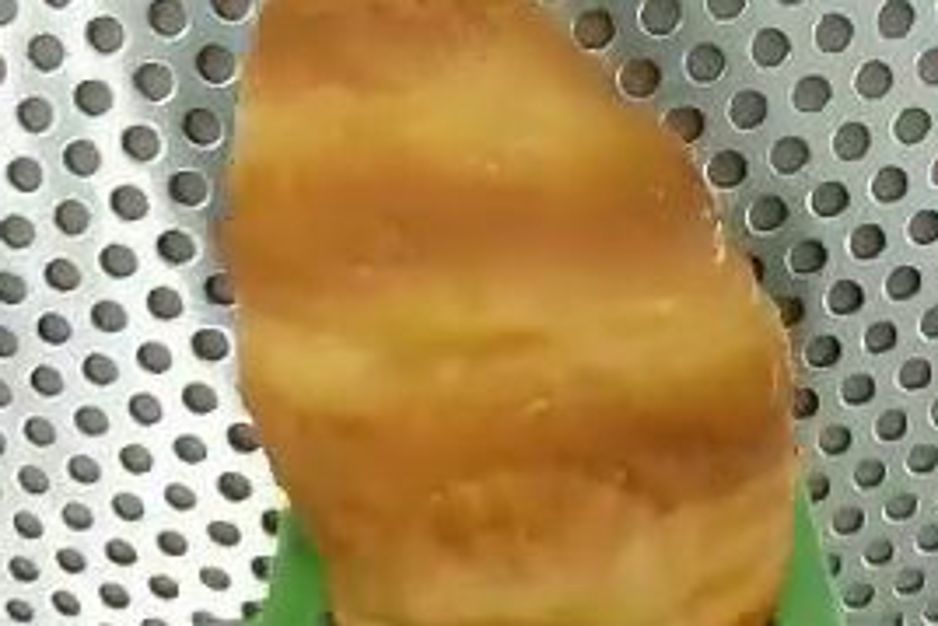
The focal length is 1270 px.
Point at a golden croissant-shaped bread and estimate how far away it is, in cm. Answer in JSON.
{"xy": [516, 372], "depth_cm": 10.8}
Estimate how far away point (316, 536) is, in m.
0.115
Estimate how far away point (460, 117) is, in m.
0.112
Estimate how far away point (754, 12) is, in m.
0.150
